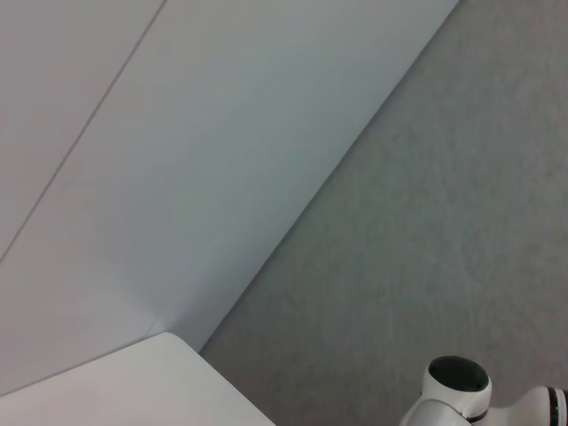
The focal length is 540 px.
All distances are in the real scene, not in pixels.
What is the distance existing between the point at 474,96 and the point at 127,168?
787mm

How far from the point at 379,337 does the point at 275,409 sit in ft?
0.927

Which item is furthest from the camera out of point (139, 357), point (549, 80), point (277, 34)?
point (549, 80)

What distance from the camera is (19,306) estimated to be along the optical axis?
1.545 ft

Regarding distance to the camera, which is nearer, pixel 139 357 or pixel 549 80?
pixel 139 357

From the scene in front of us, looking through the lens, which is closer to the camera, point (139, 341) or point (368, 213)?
point (139, 341)

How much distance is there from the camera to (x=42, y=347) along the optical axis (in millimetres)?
549

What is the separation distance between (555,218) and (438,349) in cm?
32.9

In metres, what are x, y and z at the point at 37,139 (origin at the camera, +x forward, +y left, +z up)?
(0.363, 0.160, 0.050)

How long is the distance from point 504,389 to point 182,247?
71.4 centimetres

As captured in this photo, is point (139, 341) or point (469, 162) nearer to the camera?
point (139, 341)

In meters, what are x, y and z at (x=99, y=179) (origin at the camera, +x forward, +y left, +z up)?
(0.449, 0.147, 0.029)

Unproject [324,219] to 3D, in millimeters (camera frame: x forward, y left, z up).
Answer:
(1141, -98, -9)

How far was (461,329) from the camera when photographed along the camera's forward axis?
1059 mm

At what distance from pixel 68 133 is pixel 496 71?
88.1 cm

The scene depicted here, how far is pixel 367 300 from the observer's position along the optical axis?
1.116 metres

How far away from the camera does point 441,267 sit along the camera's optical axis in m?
1.069

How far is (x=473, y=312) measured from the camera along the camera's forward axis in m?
1.052

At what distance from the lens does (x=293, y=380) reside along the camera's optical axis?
3.833 ft

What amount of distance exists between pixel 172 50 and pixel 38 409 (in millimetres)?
390

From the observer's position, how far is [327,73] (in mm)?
724

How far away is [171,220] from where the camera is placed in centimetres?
61.4

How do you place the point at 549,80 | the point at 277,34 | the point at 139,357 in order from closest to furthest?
1. the point at 277,34
2. the point at 139,357
3. the point at 549,80
